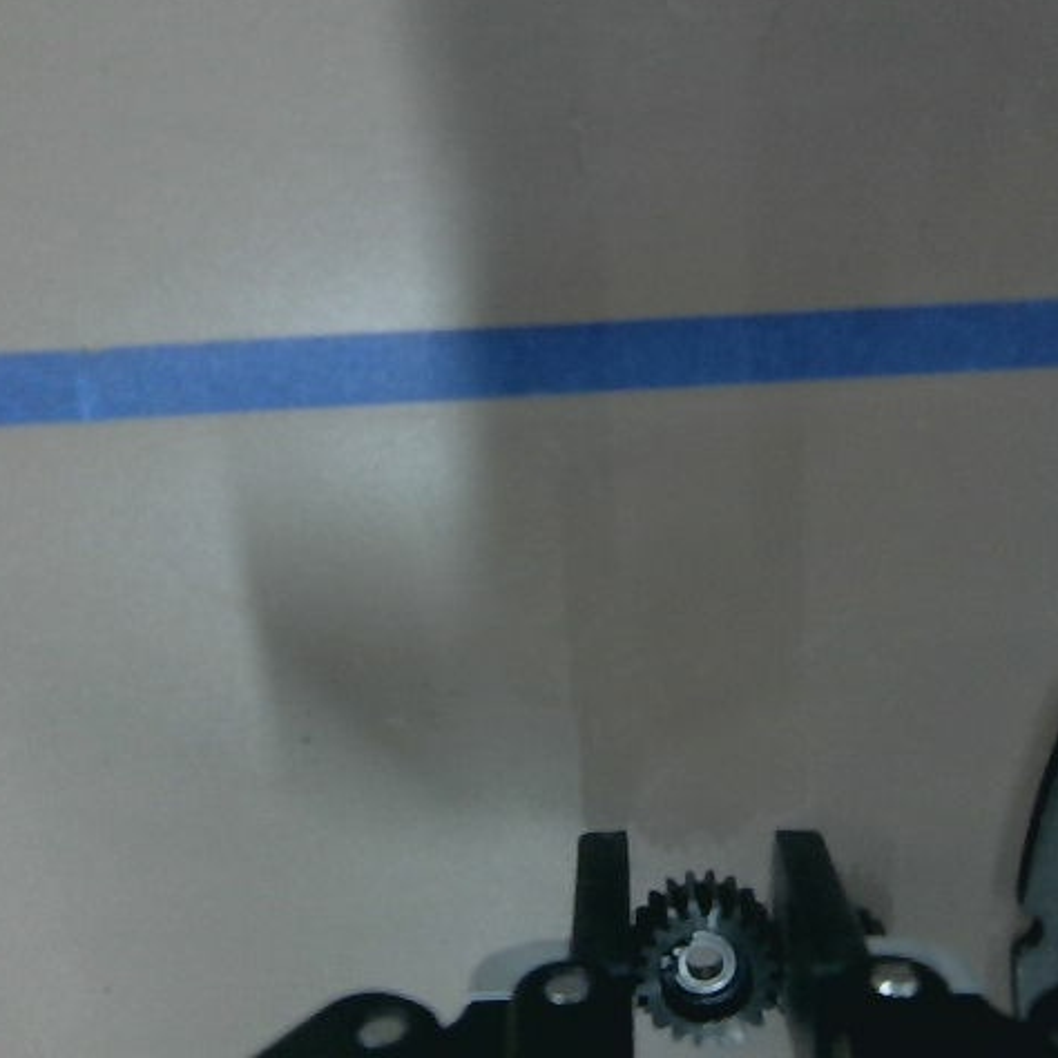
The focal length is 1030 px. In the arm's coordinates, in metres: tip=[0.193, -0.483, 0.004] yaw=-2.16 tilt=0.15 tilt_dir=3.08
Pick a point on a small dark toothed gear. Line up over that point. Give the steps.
Small dark toothed gear: pixel (710, 974)
Going straight down, the gripper lands at: (700, 897)
Offset right in the image: about -0.001 m
Offset up in the image: about -0.003 m
Image right, in the arm's axes = (cos(yaw), sin(yaw)) = (cos(-2.16), sin(-2.16)) = (-0.556, -0.831)
Image up, in the arm's axes = (-sin(yaw), cos(yaw)) = (0.831, -0.556)
Move = offset right * image right + offset up * image up = -0.001 * (-0.556, -0.831) + (-0.003) * (0.831, -0.556) = (-0.002, 0.002) m
New position = tip + move = (0.193, -0.483) + (-0.002, 0.002) = (0.191, -0.481) m
Length of the move = sqrt((-0.002)^2 + 0.002^2) = 0.003 m
Lined up before moving (within 0.02 m)? 0.003 < 0.02, so yes
